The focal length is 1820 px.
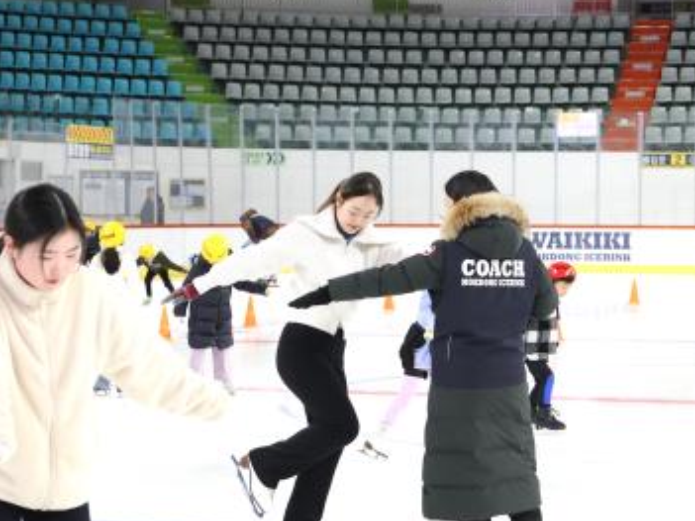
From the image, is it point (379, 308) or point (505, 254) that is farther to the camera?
point (379, 308)

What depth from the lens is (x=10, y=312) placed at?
3.71m

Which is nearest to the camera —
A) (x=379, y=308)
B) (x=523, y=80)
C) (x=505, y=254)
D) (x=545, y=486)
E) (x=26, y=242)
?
(x=26, y=242)

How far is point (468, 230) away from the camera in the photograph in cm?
624

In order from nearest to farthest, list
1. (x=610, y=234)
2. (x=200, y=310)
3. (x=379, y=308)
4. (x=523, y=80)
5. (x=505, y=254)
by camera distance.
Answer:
(x=505, y=254)
(x=200, y=310)
(x=379, y=308)
(x=610, y=234)
(x=523, y=80)

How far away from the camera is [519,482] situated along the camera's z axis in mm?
6293

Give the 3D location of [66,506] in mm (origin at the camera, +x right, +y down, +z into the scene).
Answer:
(-585, 510, 3763)

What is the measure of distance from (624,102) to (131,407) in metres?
29.2

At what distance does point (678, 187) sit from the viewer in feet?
107

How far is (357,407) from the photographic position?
485 inches

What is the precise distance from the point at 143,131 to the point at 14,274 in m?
28.5

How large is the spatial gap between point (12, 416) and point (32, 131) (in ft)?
83.3

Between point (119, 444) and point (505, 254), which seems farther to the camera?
point (119, 444)

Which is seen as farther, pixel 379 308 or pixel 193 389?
pixel 379 308

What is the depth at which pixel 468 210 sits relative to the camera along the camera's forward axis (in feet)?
20.5

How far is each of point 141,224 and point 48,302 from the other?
27.6 m

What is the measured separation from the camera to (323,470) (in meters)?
6.90

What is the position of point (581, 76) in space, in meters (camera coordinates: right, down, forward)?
(5.23, -4.12, 40.84)

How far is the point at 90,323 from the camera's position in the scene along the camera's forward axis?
12.6 feet

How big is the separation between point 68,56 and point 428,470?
3453 centimetres

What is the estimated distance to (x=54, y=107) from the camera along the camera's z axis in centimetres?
3538

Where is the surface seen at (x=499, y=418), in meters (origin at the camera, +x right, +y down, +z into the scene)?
(0.52, 0.54, 6.23)

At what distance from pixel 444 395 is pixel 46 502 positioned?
2.69m
